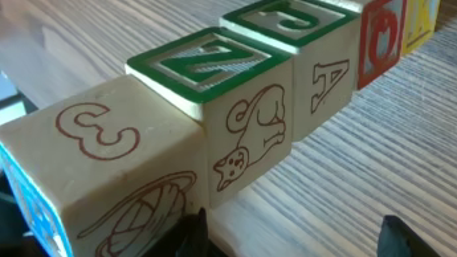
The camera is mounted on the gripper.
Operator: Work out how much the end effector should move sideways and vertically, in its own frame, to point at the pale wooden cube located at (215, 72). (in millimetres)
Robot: left by 18 mm, up by 32 mm
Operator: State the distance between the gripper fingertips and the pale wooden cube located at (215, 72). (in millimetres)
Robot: 40 mm
